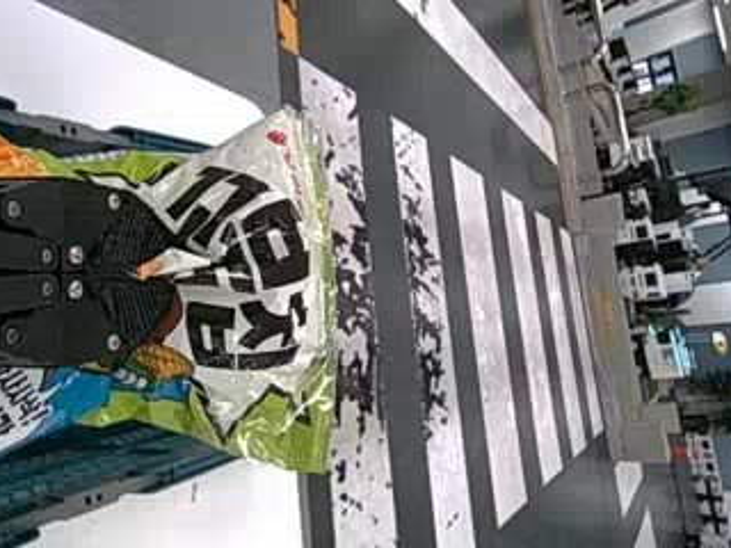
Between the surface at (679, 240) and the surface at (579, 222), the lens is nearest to the surface at (579, 222).
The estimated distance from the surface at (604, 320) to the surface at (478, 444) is 4.19 m.
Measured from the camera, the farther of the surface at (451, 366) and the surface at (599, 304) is the surface at (599, 304).
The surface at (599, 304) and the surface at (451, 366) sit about 4.36 m from each other.
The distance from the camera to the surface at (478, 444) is 2.82 m.
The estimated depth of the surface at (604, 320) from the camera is 6.31 m.
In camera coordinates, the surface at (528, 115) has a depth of 5.25 m.
